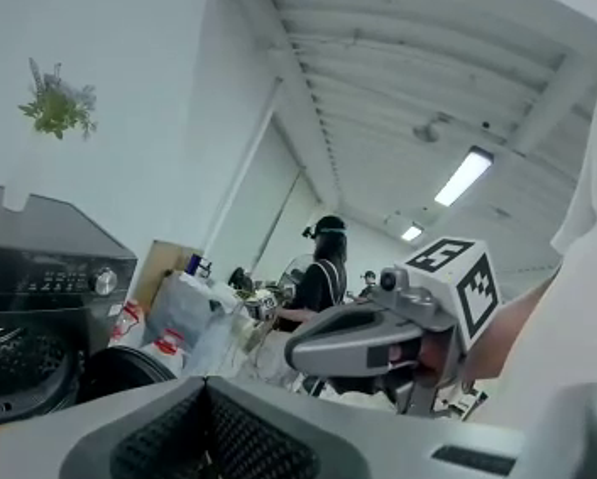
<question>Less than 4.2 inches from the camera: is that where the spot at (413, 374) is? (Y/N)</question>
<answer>N</answer>
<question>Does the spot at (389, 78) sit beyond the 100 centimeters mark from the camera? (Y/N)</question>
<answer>Y</answer>
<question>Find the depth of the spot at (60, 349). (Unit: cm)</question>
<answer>Maybe 41.5 centimeters.</answer>
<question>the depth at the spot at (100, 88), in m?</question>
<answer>0.838 meters, roughly.</answer>
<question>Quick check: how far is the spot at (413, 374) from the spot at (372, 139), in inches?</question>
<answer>About 126.3 inches, straight-line.</answer>
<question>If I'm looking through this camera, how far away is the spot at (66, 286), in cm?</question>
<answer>36.5 centimeters or so.</answer>
